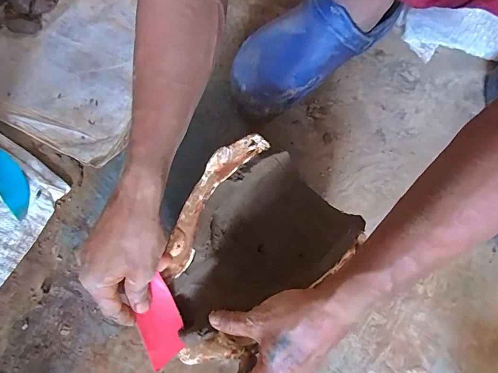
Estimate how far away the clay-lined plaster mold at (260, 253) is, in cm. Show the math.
Edge pixels: (321, 197), (179, 361)
Real size ≈ 24.4 cm
Size in the image = √((321 − 179)² + (361 − 197)²) = 217 px
Focal length ≈ 360 px
Distance = focal length × real size / size in the image = 360 × 24.4 / 217 = 40.5 cm
